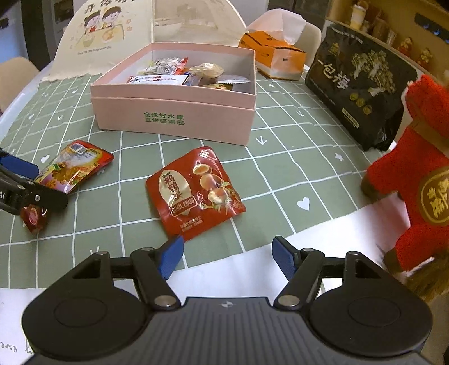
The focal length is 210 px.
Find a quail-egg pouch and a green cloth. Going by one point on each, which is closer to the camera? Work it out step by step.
Quail-egg pouch: at (195, 191), depth ≈ 17.6 cm
Green cloth: at (281, 168), depth ≈ 22.2 cm
Compare the depths: 17.6 < 22.2
Closer to the camera: quail-egg pouch
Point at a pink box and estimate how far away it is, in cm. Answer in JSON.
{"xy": [174, 112], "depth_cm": 21.1}
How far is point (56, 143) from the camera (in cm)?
21.6
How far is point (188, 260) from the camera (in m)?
0.15
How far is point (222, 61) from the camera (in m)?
0.33
